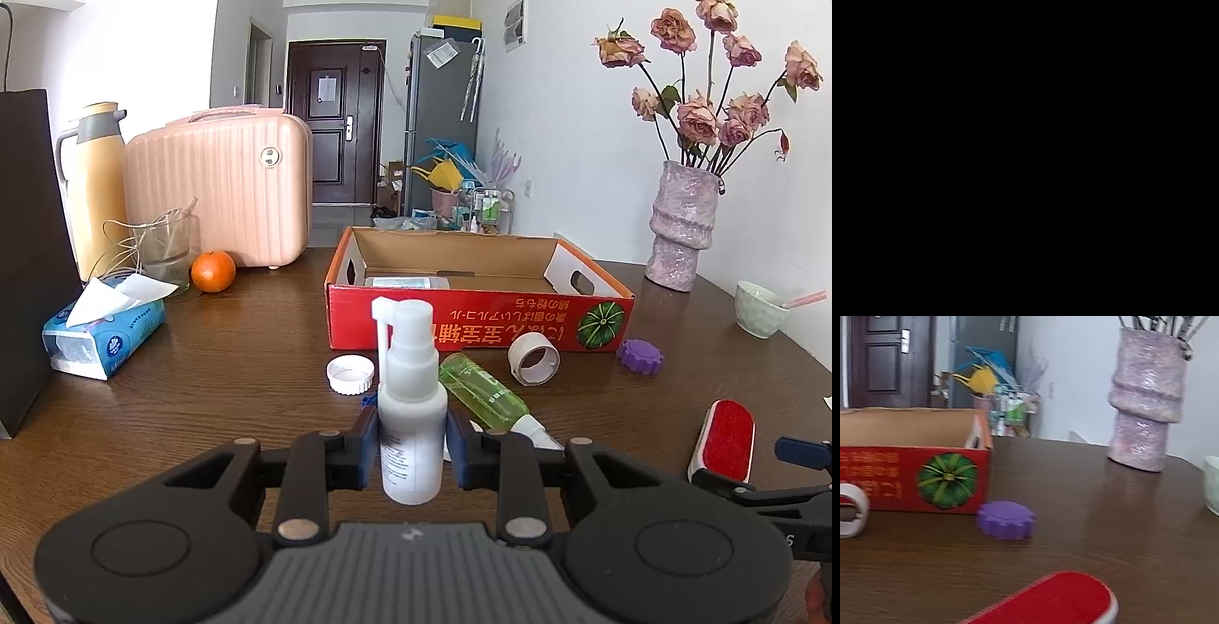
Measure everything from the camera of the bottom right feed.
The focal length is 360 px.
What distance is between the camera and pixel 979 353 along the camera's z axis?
267.6cm

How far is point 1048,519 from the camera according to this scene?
1.259 feet

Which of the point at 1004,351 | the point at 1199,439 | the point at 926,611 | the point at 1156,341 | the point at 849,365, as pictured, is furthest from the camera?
the point at 849,365

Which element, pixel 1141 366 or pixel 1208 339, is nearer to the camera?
pixel 1141 366

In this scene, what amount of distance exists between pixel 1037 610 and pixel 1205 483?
1.322 ft

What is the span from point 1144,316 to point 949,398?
278.8cm

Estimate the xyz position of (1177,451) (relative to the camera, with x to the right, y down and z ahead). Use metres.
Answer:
(0.365, -0.057, 0.848)

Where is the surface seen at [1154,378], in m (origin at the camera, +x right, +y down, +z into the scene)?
(0.209, -0.155, 0.571)

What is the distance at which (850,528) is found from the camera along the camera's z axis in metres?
0.294

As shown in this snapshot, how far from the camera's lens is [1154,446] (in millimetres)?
618

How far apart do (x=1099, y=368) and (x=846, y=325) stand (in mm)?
4083

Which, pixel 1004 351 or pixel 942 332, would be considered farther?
pixel 942 332

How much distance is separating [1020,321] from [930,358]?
2.077 m

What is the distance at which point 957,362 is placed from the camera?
117.58 inches

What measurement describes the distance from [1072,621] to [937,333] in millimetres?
4792

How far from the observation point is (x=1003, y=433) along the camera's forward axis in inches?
85.73

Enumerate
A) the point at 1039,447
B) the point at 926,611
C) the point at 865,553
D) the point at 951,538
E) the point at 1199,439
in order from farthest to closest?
the point at 1199,439
the point at 1039,447
the point at 951,538
the point at 865,553
the point at 926,611

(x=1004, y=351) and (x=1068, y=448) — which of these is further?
(x=1004, y=351)

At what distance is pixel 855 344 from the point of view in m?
4.243

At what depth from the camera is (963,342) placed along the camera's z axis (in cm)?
296.1

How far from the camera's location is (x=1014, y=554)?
30.9cm

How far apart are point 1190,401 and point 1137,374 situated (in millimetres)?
291

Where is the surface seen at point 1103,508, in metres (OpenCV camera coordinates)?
(0.091, 0.044, 0.439)
